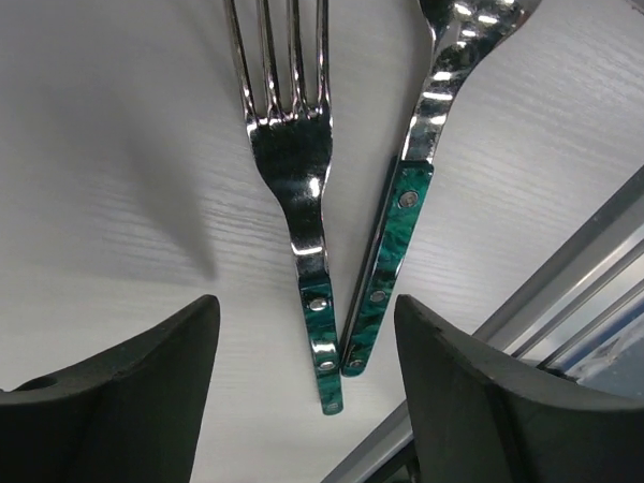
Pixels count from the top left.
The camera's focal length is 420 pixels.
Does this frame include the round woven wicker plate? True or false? false
Locate a fork and estimate the distance from the camera (mm). (295, 166), 121 millimetres
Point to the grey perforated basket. I don't see a grey perforated basket.
